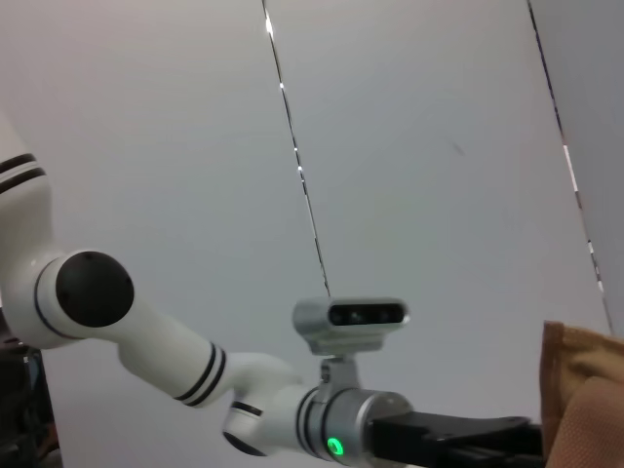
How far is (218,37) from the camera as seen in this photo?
0.815 m

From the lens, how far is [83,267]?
0.481 metres

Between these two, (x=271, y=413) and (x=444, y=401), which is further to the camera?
(x=444, y=401)

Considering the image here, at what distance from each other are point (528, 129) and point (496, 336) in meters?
0.297

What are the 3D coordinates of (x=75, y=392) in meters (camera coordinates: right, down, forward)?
(-0.308, 0.199, 0.756)

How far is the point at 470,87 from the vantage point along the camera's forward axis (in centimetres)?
84.4

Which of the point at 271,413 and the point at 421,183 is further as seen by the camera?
the point at 421,183

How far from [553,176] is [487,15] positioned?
24.9 centimetres

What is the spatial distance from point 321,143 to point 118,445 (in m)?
0.477

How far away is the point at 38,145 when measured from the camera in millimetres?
767

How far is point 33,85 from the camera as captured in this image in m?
0.772

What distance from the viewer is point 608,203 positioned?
0.754 meters

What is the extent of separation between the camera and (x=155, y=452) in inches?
30.10

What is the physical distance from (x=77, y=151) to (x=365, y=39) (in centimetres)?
42.1

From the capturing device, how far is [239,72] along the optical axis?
0.817m

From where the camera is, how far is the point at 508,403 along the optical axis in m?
0.840

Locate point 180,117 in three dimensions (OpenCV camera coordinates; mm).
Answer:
(-186, -159, 801)

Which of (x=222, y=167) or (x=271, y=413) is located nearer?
(x=271, y=413)

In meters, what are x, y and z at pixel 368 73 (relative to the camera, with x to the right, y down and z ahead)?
(0.070, -0.229, 0.839)

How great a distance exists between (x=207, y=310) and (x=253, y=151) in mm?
225

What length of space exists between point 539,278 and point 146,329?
55.9cm
